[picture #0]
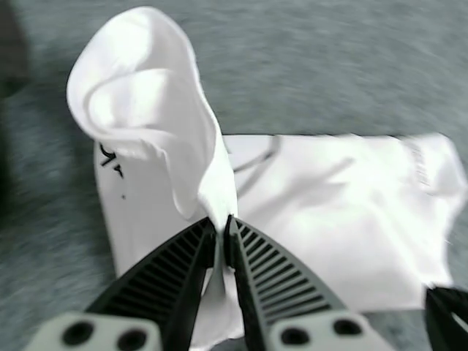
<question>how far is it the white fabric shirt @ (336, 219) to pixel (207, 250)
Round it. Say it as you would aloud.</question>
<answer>Thirteen centimetres.</answer>
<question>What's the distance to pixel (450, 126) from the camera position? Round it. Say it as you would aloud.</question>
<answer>Twenty-five centimetres.</answer>
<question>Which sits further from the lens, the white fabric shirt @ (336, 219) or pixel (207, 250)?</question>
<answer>The white fabric shirt @ (336, 219).</answer>
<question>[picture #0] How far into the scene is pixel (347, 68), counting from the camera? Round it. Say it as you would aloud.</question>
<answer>Twenty-five centimetres.</answer>
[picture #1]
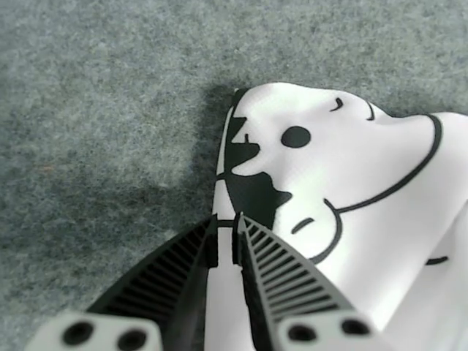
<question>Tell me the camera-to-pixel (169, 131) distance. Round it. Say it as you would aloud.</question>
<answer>Fifteen centimetres.</answer>
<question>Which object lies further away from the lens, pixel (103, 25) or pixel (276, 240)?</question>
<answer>Pixel (103, 25).</answer>
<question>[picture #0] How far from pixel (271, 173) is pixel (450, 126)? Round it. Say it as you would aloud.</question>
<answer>Fourteen centimetres.</answer>
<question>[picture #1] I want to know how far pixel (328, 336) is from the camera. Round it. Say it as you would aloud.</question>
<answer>Seven centimetres.</answer>
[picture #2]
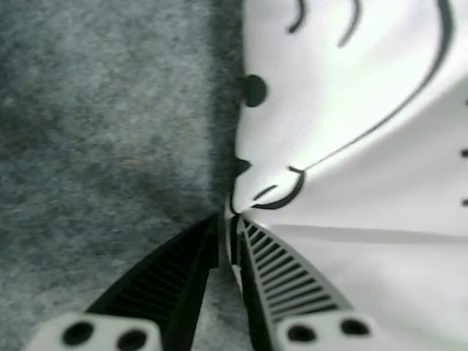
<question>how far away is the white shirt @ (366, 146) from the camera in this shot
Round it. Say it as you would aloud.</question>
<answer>Twelve centimetres.</answer>
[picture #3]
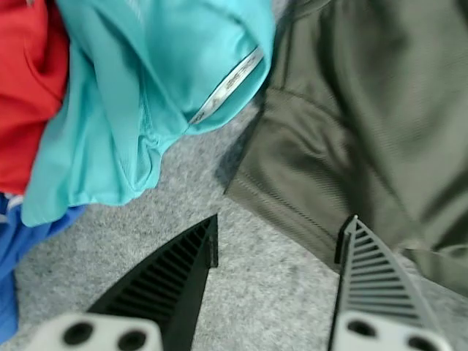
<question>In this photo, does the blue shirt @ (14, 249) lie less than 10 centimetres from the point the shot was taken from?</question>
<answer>No.</answer>
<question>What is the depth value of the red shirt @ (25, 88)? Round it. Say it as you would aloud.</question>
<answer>Seventeen centimetres.</answer>
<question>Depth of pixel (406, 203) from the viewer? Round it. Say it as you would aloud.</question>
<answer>Twenty centimetres.</answer>
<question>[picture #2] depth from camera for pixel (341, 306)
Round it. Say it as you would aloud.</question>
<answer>Eight centimetres.</answer>
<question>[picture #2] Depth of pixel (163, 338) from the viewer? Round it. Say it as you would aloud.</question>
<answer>Seven centimetres.</answer>
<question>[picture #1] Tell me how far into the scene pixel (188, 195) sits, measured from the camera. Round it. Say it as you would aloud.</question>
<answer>Fifteen centimetres.</answer>
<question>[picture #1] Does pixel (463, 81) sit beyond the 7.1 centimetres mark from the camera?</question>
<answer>Yes.</answer>
